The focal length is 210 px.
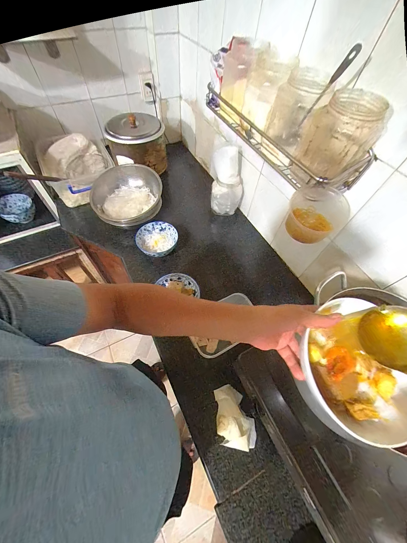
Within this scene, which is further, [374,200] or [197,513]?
[197,513]

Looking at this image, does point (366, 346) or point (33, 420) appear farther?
point (366, 346)

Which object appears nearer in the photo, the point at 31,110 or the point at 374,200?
the point at 374,200

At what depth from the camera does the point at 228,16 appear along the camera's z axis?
0.719m

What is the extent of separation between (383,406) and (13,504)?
0.454 m

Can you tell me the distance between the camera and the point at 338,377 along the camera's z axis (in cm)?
31.2

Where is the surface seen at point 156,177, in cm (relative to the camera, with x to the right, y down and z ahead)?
(-20.8, -41.0, 93.2)

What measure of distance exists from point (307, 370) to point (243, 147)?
882 millimetres

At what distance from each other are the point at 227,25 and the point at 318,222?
78.0 cm

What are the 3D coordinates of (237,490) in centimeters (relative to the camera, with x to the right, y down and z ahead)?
(8.7, 57.6, 53.3)

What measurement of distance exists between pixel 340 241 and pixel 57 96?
145.9 cm

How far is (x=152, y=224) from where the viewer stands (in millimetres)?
920

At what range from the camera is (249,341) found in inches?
13.22

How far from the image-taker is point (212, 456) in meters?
0.561

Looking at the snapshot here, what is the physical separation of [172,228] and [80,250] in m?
0.608

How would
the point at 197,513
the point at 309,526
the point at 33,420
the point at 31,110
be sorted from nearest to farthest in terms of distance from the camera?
the point at 33,420 → the point at 309,526 → the point at 197,513 → the point at 31,110

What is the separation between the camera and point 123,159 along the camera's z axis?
1.040 meters

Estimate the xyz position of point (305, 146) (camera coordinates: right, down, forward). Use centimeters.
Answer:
(24.3, -29.6, 51.0)

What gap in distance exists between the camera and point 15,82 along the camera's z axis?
1.075 metres

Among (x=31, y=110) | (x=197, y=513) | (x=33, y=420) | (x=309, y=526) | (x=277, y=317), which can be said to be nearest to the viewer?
(x=33, y=420)

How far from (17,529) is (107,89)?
138.1 centimetres

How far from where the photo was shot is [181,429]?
3.391 feet

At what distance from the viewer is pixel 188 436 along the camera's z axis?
105.3 centimetres
